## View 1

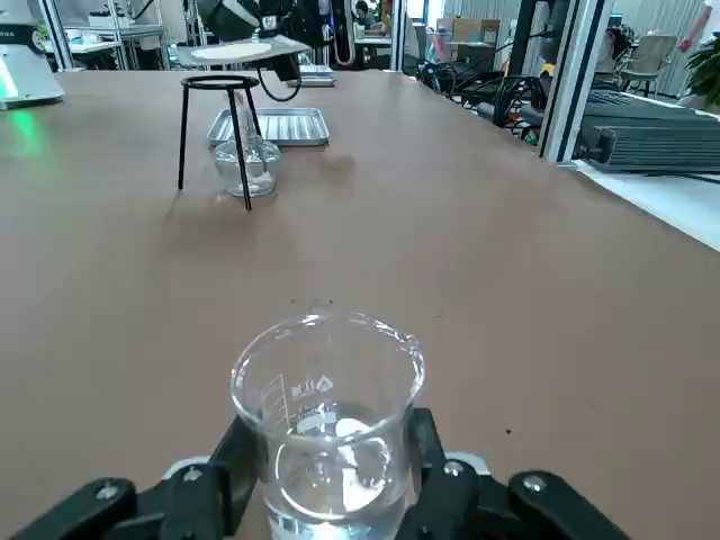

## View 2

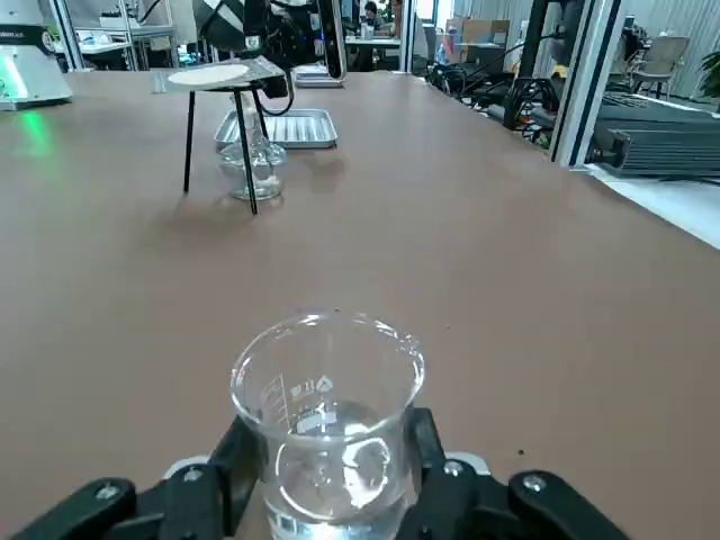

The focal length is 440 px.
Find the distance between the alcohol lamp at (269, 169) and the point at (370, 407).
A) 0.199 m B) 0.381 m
B
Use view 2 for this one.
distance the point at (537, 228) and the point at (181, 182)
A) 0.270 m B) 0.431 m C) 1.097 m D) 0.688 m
B
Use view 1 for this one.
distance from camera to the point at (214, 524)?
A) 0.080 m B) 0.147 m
A
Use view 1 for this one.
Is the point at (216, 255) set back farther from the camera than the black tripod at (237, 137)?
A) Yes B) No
B
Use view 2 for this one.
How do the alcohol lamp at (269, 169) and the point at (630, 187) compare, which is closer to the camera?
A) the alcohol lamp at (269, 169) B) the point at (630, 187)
A
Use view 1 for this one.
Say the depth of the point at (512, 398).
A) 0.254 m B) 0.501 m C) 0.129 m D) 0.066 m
A
